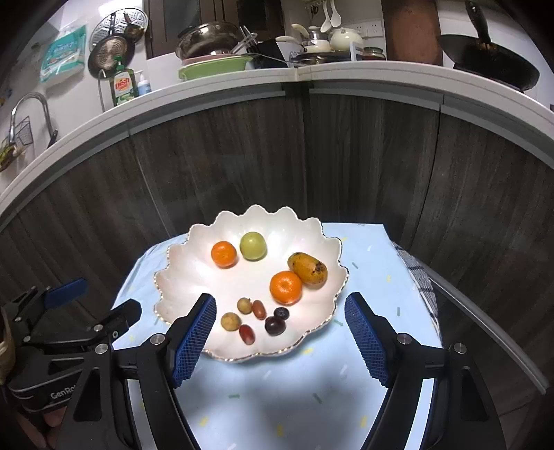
If the robot picked up the white scalloped plate @ (191,274), it would carry it to the light blue cloth @ (314,397) by moving it to the right in the frame.
the white scalloped plate @ (191,274) is the destination; in depth from the camera, the light blue cloth @ (314,397) goes farther
the depth move for the light blue cloth @ (314,397) to reach the green round fruit @ (252,245), relative to the camera, is farther
